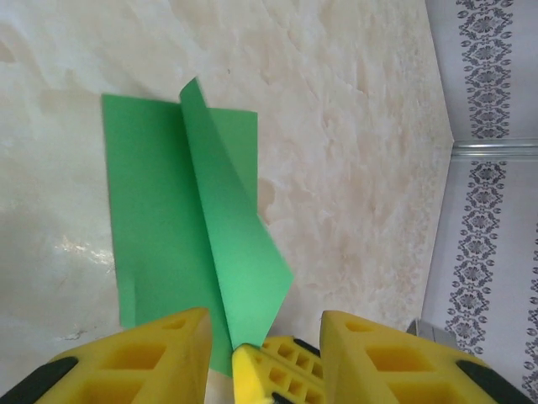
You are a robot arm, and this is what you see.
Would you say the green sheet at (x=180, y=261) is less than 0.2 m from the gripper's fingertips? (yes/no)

Yes

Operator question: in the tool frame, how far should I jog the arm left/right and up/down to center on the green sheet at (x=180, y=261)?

Left 0.045 m and down 0.032 m

